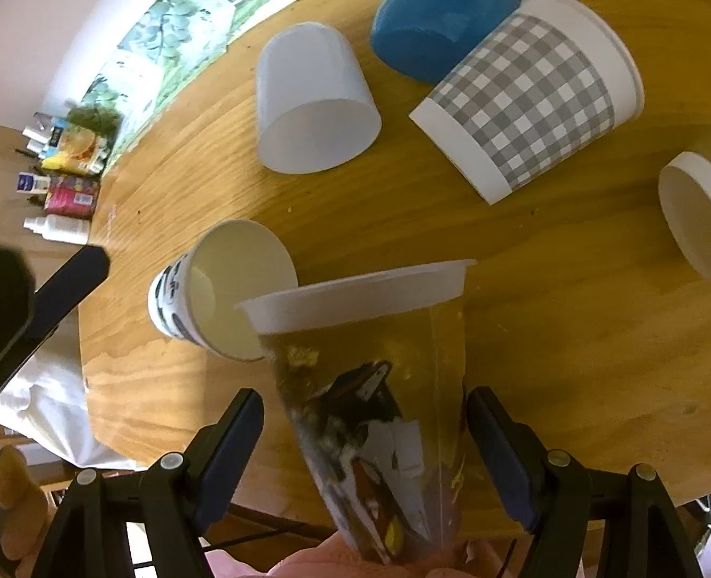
- Compute the depth of the checked cup near x=532, y=93 in camera coordinates. Use centimetres. Answer in a sentence.
- The z-distance from the camera to the checked cup near x=532, y=93 is 8.9 centimetres.
- Looking at this photo, what's the depth of the counter near x=575, y=355? Use centimetres. Answer in a sentence.
- The camera is separated from the counter near x=575, y=355 by 12.2 centimetres.
- Camera distance of point x=89, y=346? Use centimetres. Answer in a sentence.
- Point x=89, y=346 is at a depth of 38.7 centimetres.
- How far does point x=201, y=529 lie from the point of view of this shot? Use centimetres. Answer in a sentence.
- From where the picture was taken, point x=201, y=529 is about 5.9 centimetres away.
- Point x=374, y=67 — depth? Use centimetres. Answer in a sentence.
- Measured from the camera, point x=374, y=67 is 18.4 centimetres away.
- Work out how far the counter near x=575, y=355 is from point x=524, y=83. Use centimetres. Answer in a sentence.
- The Euclidean distance from the counter near x=575, y=355 to point x=524, y=83 measures 11.5 centimetres.
